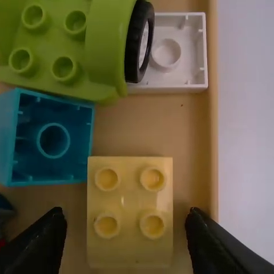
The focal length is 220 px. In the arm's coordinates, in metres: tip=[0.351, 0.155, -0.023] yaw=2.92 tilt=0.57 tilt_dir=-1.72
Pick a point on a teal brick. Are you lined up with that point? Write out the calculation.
Teal brick: pixel (53, 140)
Where the gripper would land: (125, 219)
Error right in the picture ≈ -0.028 m
Error up in the picture ≈ 0.034 m
Picture right, in the arm's axes = (cos(yaw), sin(yaw)) = (cos(2.92), sin(2.92)) = (-0.976, 0.220)
Picture up, in the arm's axes = (-sin(yaw), cos(yaw)) = (-0.220, -0.976)
Move = error right · picture right + error up · picture up = -0.028 · (-0.976, 0.220) + 0.034 · (-0.220, -0.976) = (0.020, -0.039) m
New position = tip + move = (0.351, 0.155) + (0.020, -0.039) = (0.371, 0.116) m
Length of the move = √(0.020² + (-0.039)²) = 0.044 m
Lined up (within 0.02 m)? 0.044 ≥ 0.02, so no
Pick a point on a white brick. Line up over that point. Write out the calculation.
White brick: pixel (187, 51)
Where the gripper would land: (125, 219)
Error right in the picture ≈ 0.027 m
Error up in the picture ≈ 0.072 m
Picture right, in the arm's axes = (cos(yaw), sin(yaw)) = (cos(2.92), sin(2.92)) = (-0.976, 0.220)
Picture up, in the arm's axes = (-sin(yaw), cos(yaw)) = (-0.220, -0.976)
Move = error right · picture right + error up · picture up = 0.027 · (-0.976, 0.220) + 0.072 · (-0.220, -0.976) = (-0.042, -0.064) m
New position = tip + move = (0.351, 0.155) + (-0.042, -0.064) = (0.309, 0.091) m
Length of the move = √((-0.042)² + (-0.064)²) = 0.077 m
Lined up to begin with (within 0.02 m)? 0.077 ≥ 0.02, so no
